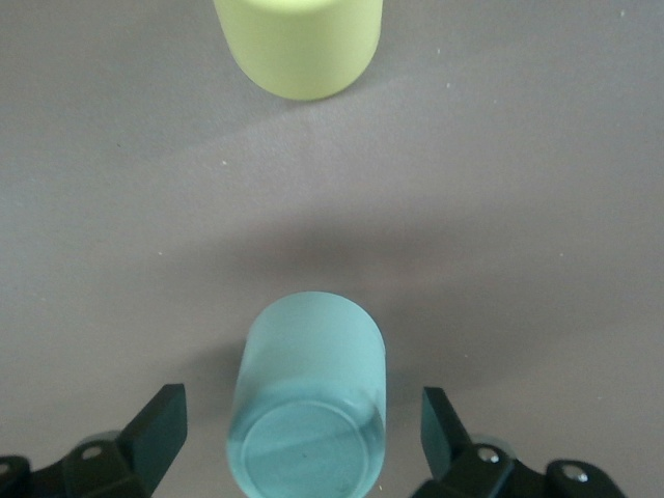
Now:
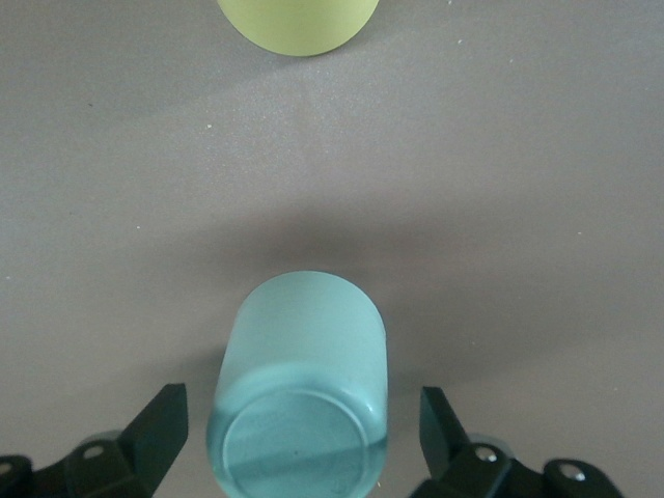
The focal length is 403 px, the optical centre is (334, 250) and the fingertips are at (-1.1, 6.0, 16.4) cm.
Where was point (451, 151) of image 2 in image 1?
[444, 181]
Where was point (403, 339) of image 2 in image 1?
[401, 348]
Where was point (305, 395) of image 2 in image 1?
[313, 406]
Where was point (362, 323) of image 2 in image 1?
[363, 340]
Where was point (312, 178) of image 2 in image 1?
[317, 208]
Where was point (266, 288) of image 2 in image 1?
[276, 308]
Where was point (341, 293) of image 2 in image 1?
[344, 312]
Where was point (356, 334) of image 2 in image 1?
[357, 348]
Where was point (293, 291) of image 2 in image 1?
[300, 311]
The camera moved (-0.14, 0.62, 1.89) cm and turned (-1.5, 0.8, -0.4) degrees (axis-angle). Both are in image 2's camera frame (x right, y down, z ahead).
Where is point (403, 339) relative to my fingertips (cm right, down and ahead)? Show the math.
In image 1: (401, 348)
Lens distortion: small
With the camera's turn undone = (401, 348) rotated by (1.5, -0.8, 0.4) degrees = (394, 337)
Shift in x = 394 - 403 = -9 px, too small to triangulate
Estimated depth ~ 20.1 cm
Right of the camera = (x - centre x) * depth / focal length = (403 - 334) * 20.1 / 403 = 3.4 cm
Down from the camera = (y - centre y) * depth / focal length = (339 - 250) * 20.1 / 403 = 4.4 cm
Offset = (right, down, depth) - fingertips = (3.4, 4.4, 20.1) - (-1.1, 6.0, 16.4) = (4.5, -1.6, 3.7) cm
Would the fingertips close on that exact spot? no
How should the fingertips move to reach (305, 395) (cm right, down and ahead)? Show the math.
In image 1: (313, 406)
Lens distortion: small
With the camera's turn undone = (313, 406) rotated by (1.5, -0.8, 0.4) degrees = (307, 394)
Shift in x = 307 - 305 = 2 px, too small to triangulate
Estimated depth ~ 11.6 cm
Right of the camera = (x - centre x) * depth / focal length = (305 - 334) * 11.6 / 403 = -0.8 cm
Down from the camera = (y - centre y) * depth / focal length = (395 - 250) * 11.6 / 403 = 4.2 cm
Offset = (right, down, depth) - fingertips = (-0.8, 4.2, 11.6) - (-1.1, 6.0, 16.4) = (0.3, -1.8, -4.8) cm
Would the fingertips close on that exact spot? no
